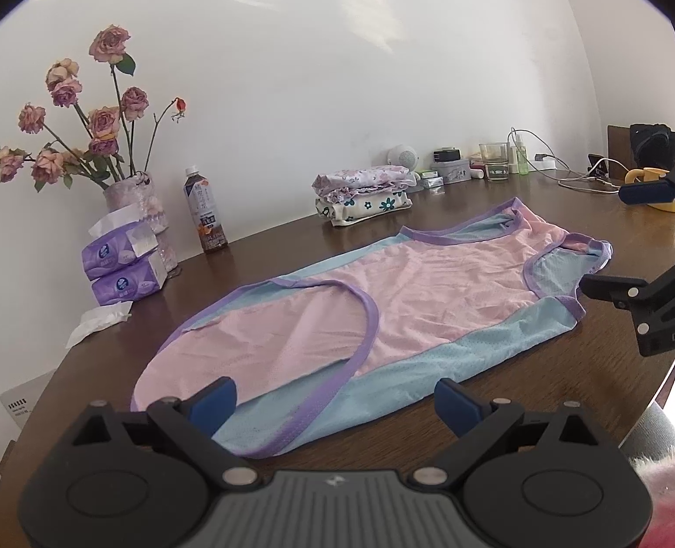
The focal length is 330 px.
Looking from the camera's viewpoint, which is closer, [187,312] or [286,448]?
[286,448]

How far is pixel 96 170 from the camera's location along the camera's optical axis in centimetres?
53.8

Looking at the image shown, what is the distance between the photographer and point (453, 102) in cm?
88.1

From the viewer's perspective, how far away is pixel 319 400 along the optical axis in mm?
202

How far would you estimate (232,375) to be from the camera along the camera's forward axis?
0.25 meters

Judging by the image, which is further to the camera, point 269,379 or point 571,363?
point 269,379

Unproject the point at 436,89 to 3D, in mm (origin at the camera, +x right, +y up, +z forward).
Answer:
(303, 577, 853)

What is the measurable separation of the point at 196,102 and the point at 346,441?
31.94 inches

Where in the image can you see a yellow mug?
(651,174)

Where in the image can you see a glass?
(493, 162)

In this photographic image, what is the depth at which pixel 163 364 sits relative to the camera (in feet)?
0.94

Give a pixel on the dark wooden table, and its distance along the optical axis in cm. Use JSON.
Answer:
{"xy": [554, 382], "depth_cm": 16.7}

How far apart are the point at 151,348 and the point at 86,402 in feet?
0.36

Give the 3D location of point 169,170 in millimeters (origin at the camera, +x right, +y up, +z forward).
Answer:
(-411, 266, 697)

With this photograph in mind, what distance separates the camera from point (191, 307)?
43.6 centimetres

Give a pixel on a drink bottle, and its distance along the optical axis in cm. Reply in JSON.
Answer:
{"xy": [205, 212], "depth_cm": 69.9}

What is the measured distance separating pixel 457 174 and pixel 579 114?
93.1 centimetres

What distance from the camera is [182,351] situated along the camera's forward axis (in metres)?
0.31

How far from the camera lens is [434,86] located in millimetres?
848

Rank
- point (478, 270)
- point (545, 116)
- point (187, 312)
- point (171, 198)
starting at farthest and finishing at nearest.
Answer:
point (545, 116) → point (171, 198) → point (187, 312) → point (478, 270)

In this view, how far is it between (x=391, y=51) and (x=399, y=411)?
95.9 centimetres
